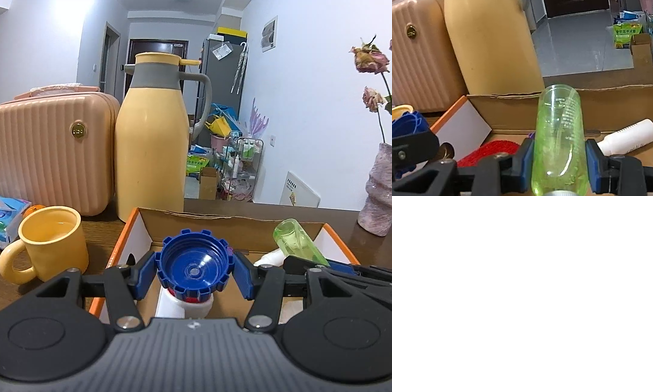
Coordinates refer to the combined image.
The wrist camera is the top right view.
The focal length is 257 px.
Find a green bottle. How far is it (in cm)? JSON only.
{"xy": [559, 142], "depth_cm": 12.7}
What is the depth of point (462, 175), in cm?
8.5
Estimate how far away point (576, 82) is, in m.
0.484
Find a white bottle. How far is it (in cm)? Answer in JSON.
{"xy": [629, 136], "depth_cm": 27.6}
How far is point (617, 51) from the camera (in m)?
2.673
